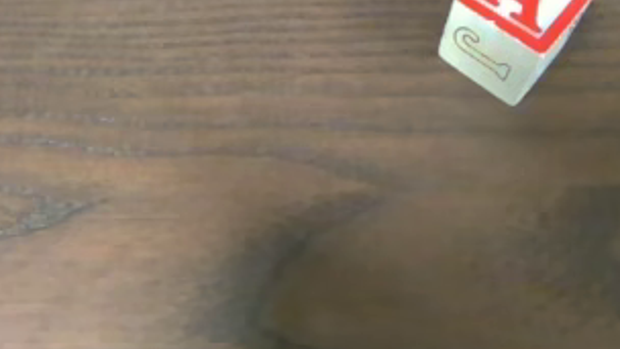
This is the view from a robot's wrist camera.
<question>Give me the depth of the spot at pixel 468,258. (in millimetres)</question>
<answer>Close to 184 mm.</answer>
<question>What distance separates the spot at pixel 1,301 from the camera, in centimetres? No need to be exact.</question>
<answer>18 cm, roughly.</answer>
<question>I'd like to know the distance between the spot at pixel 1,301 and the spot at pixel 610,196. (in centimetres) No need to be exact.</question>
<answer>approx 17 cm</answer>
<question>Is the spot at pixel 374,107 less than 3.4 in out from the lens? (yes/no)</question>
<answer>no</answer>
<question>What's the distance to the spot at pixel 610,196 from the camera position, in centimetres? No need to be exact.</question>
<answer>It's 19 cm away.</answer>
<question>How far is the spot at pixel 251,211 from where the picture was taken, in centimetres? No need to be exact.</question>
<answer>Approximately 19 cm.</answer>
